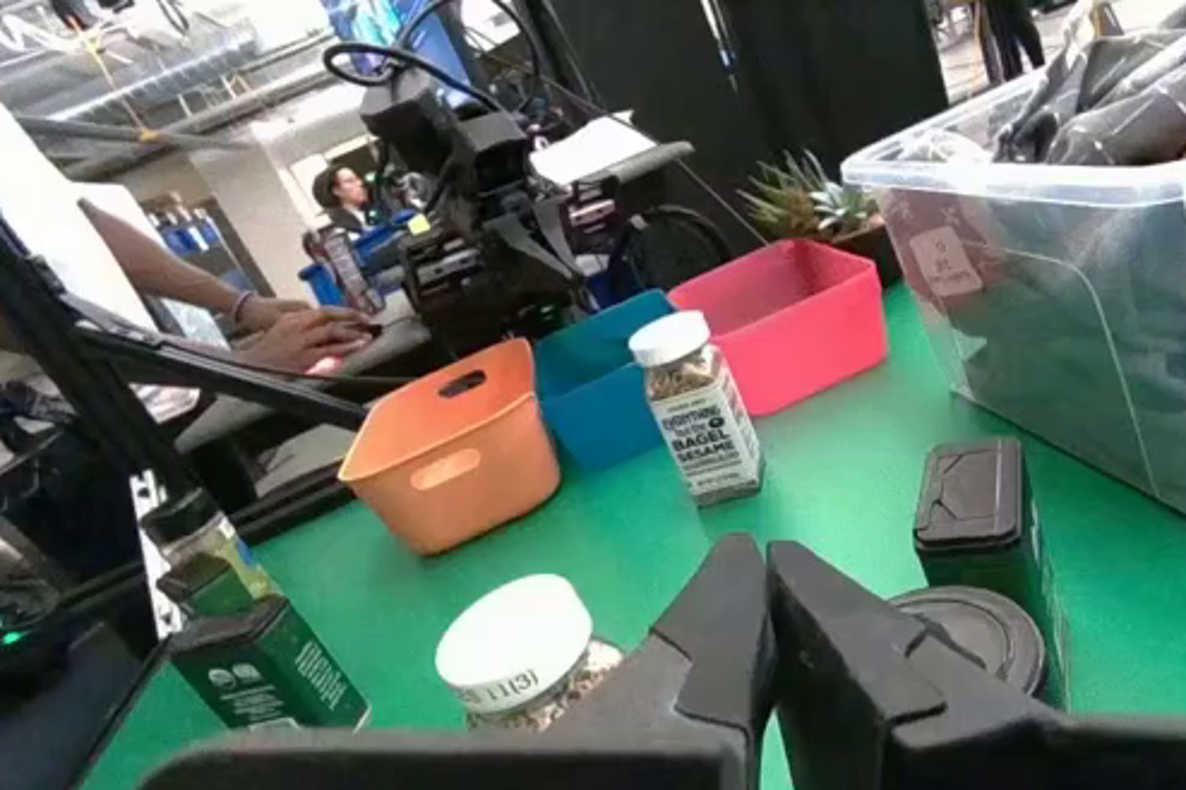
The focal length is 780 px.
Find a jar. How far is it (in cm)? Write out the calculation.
Position in the image: (522, 656)
Opposite edges: (462, 701), (586, 610)
Apparent size = √((586 − 462)² + (701 − 610)²) = 154 px
Actual size ≈ 4.2 cm
Distance from the camera = focal length × actual size ÷ apparent size = 780 × 4.2 ÷ 154 = 21.3 cm
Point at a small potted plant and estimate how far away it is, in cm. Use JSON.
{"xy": [805, 205], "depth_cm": 65.6}
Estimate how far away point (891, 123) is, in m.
2.19
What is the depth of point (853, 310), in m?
0.53
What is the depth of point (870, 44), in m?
2.12
